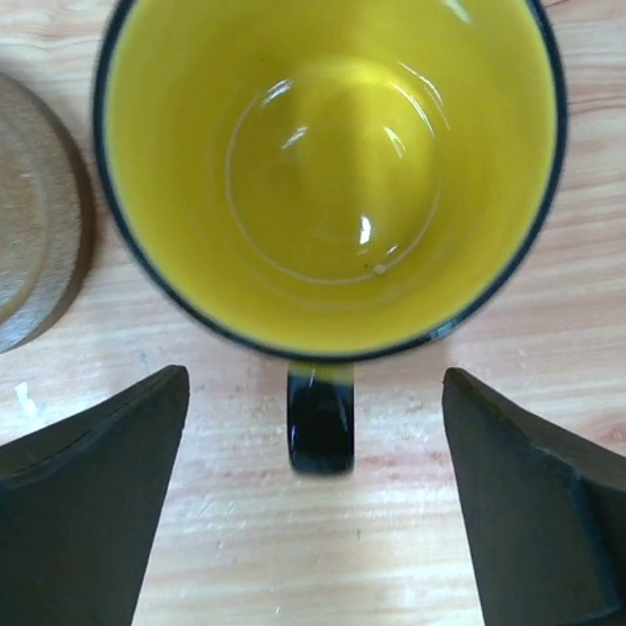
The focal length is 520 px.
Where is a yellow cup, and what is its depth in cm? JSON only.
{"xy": [329, 171], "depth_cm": 17.9}
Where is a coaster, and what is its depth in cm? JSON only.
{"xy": [3, 185], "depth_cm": 17.7}
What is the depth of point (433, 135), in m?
0.169
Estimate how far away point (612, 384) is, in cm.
19.8
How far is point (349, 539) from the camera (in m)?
0.208
